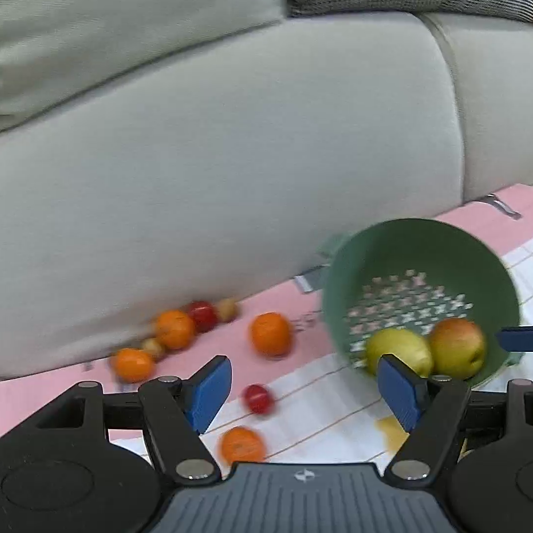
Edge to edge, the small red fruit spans 0.034 m.
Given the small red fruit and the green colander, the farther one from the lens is the green colander.
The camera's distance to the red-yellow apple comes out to 0.303 m.
